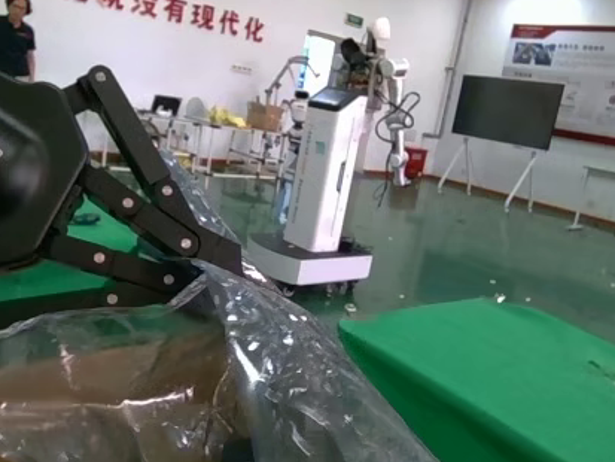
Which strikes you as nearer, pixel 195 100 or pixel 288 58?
pixel 195 100

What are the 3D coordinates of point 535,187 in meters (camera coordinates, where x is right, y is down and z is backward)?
(2.789, -0.542, -7.308)

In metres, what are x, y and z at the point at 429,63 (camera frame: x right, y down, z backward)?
(1.623, -2.240, -7.840)

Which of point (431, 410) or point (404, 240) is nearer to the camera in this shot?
point (431, 410)

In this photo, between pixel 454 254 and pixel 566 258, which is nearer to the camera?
pixel 454 254

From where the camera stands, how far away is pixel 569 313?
3.971 metres

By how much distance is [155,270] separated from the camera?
0.224 metres

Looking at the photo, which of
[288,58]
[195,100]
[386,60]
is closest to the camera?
[386,60]

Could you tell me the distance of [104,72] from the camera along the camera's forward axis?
0.740 feet

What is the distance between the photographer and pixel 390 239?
5.007 meters

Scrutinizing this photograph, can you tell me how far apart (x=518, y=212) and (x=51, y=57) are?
5432 mm

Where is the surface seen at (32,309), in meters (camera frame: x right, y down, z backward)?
(-0.103, 0.029, -0.212)

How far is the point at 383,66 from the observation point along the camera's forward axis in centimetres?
317.5

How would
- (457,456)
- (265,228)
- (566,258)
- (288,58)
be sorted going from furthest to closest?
(288,58)
(566,258)
(265,228)
(457,456)

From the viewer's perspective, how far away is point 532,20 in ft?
23.976

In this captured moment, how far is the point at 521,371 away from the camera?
1141 millimetres

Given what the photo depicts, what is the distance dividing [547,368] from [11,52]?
5.193 meters

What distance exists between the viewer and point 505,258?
5.003m

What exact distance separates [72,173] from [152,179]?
31 mm

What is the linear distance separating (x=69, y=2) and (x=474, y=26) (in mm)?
5088

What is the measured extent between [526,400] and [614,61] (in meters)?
6.859

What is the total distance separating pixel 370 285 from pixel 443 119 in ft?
16.351

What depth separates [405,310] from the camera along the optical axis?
4.404 feet
